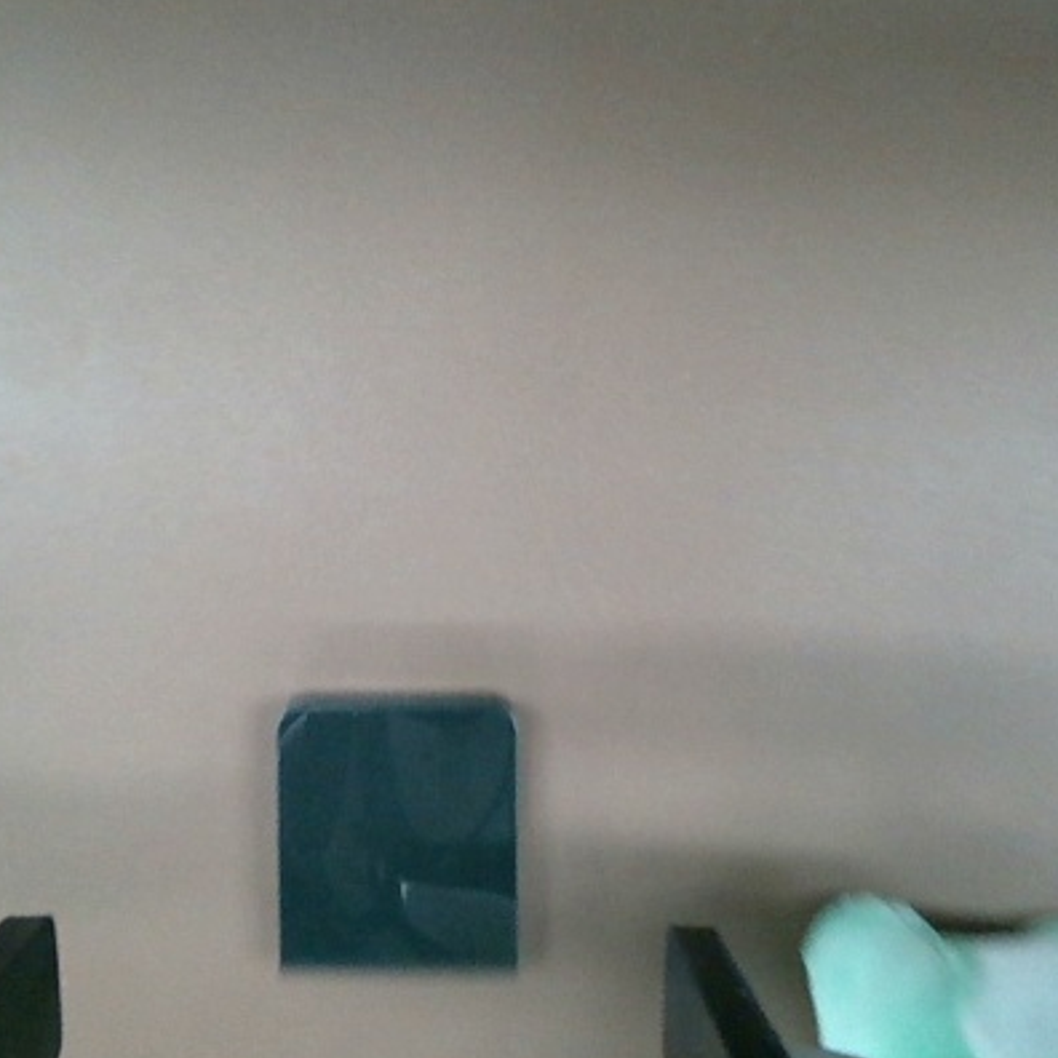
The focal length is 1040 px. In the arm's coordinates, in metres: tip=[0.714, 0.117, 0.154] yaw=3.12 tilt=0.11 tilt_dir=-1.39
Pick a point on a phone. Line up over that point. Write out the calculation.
Phone: pixel (399, 832)
Going straight down, the gripper lands at: (411, 759)
Error right in the picture ≈ -0.005 m
Error up in the picture ≈ -0.023 m
Picture right, in the arm's axes = (cos(yaw), sin(yaw)) = (cos(3.12), sin(3.12)) = (-1.000, 0.022)
Picture up, in the arm's axes = (-sin(yaw), cos(yaw)) = (-0.022, -1.000)
Move = error right × picture right + error up × picture up = -0.005 × (-1.000, 0.022) + (-0.023) × (-0.022, -1.000) = (0.006, 0.023) m
Goal = tip + move = (0.714, 0.117) + (0.006, 0.023) = (0.720, 0.140) m
Length of the move = √(0.006² + 0.023²) = 0.024 m
Lined up before moving (within 0.02 m)? 0.024 ≥ 0.02, so no
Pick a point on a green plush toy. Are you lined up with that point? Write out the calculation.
Green plush toy: pixel (1021, 1013)
Going straight down, the gripper lands at: (411, 759)
Error right in the picture ≈ 0.148 m
Error up in the picture ≈ -0.049 m
Picture right, in the arm's axes = (cos(yaw), sin(yaw)) = (cos(3.12), sin(3.12)) = (-1.000, 0.022)
Picture up, in the arm's axes = (-sin(yaw), cos(yaw)) = (-0.022, -1.000)
Move = error right × picture right + error up × picture up = 0.148 × (-1.000, 0.022) + (-0.049) × (-0.022, -1.000) = (-0.147, 0.052) m
Goal = tip + move = (0.714, 0.117) + (-0.147, 0.052) = (0.567, 0.169) m
Length of the move = √((-0.147)² + 0.052²) = 0.156 m
Lined up (within 0.02 m)? 0.156 ≥ 0.02, so no
